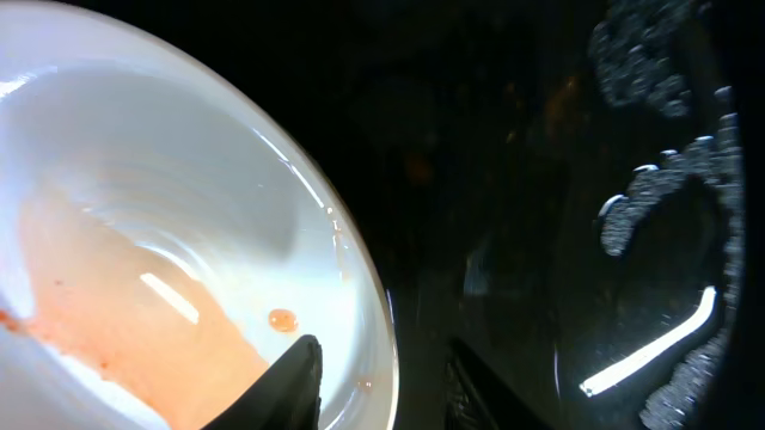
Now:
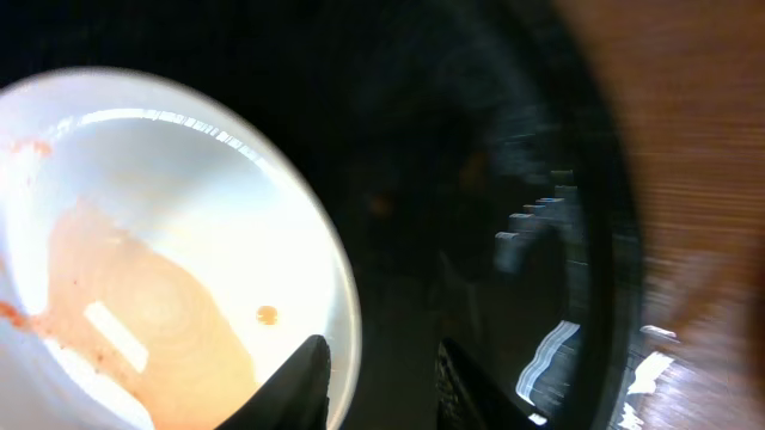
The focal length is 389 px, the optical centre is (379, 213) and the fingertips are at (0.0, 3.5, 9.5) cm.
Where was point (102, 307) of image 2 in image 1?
[94, 310]
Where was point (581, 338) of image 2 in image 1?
[723, 348]
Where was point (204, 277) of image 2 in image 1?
[202, 275]
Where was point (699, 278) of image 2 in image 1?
out of view
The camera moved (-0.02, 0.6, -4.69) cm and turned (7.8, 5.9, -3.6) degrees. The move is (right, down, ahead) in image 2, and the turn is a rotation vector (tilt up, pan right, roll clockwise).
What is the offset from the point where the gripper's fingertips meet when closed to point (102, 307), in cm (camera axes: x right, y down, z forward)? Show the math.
Match in image 1: (94, 310)
Lens distortion: small
With the camera's turn undone = (94, 310) rotated by (-7.8, -5.9, 3.6) degrees = (4, 358)
Shift in x = 4 - 102 = -98 px
Pixels from centre = 4 - 379 = -375 px
Depth = (focal length * move right - pixels from centre * move ahead) / shift = (389 * (-0.02) - (-375) * (-4.69)) / (-98) = (-7.78 - 1758.75) / (-98) = -1766.53 / (-98) = 18.0 cm
Right of the camera = (x - centre x) * depth / focal length = (102 - 379) * 18.0 / 389 = -12.8 cm
Down from the camera = (y - centre y) * depth / focal length = (307 - 213) * 18.0 / 389 = 4.3 cm
From the fingertips = (right, down, depth) - fingertips = (-12.8, 4.3, 18.0) - (0.0, 3.5, 9.5) = (-12.8, 0.8, 8.5) cm
Between the fingers? no
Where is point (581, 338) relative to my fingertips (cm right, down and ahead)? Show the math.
Match in image 1: (723, 348)
Lens distortion: small
With the camera's turn undone = (723, 348) rotated by (-7.8, -5.9, 3.6) degrees = (665, 417)
Shift in x = 665 - 581 = 84 px
Pixels from centre = 665 - 379 = 286 px
Depth = (focal length * move right - pixels from centre * move ahead) / shift = (389 * (-0.02) - 286 * (-4.69)) / 84 = (-7.78 - (-1341.34)) / 84 = 1333.56 / 84 = 15.9 cm
Right of the camera = (x - centre x) * depth / focal length = (581 - 379) * 15.9 / 389 = 8.3 cm
Down from the camera = (y - centre y) * depth / focal length = (338 - 213) * 15.9 / 389 = 5.1 cm
From the fingertips = (right, down, depth) - fingertips = (8.3, 5.1, 15.9) - (0.0, 3.5, 9.5) = (8.3, 1.6, 6.4) cm
Between the fingers? no
